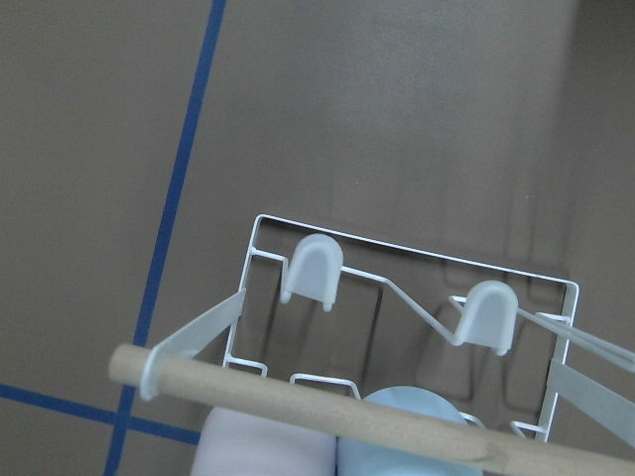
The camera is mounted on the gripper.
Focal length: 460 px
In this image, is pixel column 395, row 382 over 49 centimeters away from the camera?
Nope

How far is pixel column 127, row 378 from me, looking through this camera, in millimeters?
162 millimeters

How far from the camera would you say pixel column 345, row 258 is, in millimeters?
331 millimeters

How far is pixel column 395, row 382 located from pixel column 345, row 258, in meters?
0.10 meters

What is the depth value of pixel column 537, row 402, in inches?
13 inches

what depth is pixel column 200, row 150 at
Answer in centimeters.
34 centimeters

